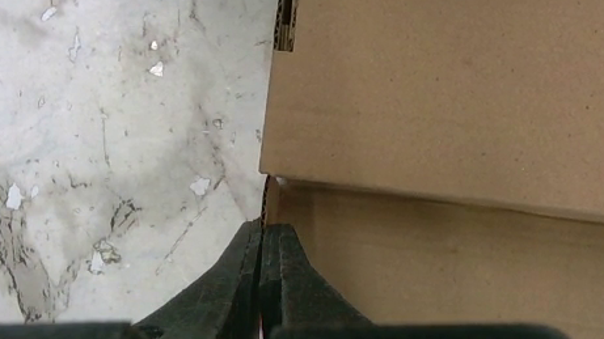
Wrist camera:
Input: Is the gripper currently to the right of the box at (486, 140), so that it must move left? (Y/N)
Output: N.
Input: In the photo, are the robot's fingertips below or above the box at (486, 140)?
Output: Below.
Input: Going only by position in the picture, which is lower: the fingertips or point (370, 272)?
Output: Point (370, 272).
